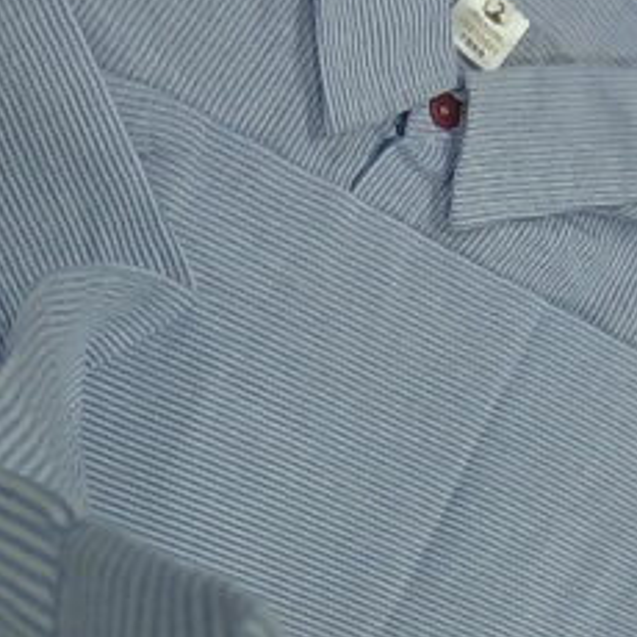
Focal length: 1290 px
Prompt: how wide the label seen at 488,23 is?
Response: 2.4 cm

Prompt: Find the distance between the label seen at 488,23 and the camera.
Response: 43.3 cm

